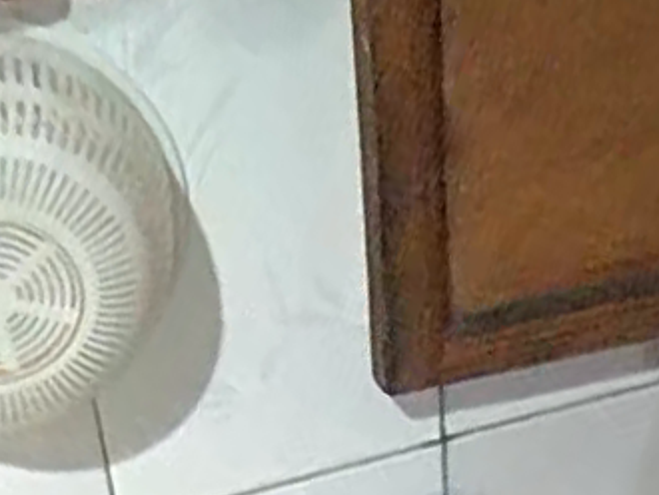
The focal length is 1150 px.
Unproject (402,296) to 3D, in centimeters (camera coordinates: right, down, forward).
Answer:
(3.9, 2.6, 61.9)

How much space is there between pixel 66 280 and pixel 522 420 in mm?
332

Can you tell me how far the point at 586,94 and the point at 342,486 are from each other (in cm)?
26.8

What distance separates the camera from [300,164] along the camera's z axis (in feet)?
1.928

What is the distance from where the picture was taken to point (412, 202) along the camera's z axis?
600mm

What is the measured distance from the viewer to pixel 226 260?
1.984ft

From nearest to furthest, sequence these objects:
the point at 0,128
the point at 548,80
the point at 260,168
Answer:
the point at 0,128, the point at 260,168, the point at 548,80

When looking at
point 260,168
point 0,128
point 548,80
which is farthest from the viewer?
point 548,80

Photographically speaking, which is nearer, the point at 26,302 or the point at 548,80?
the point at 26,302

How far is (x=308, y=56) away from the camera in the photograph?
56.3 centimetres

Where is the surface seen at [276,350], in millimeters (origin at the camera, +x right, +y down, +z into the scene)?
(-29, 57, 632)

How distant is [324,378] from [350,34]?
19.7cm

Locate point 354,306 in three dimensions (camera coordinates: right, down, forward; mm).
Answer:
(13, 32, 627)

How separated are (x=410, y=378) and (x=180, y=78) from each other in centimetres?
20.9

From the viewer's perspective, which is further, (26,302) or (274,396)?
(274,396)

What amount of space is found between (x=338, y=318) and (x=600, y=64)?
198mm

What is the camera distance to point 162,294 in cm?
53.4

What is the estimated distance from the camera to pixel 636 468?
2.608ft

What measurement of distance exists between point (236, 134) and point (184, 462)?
0.192 m

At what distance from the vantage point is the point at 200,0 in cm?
54.2

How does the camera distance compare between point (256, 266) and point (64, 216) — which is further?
point (256, 266)

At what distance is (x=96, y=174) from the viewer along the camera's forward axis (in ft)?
1.590

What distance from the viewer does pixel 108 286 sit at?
1.636 feet
